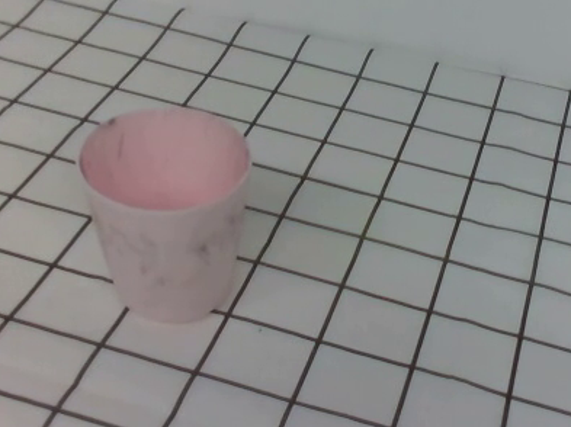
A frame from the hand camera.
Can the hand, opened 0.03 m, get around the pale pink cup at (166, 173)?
No
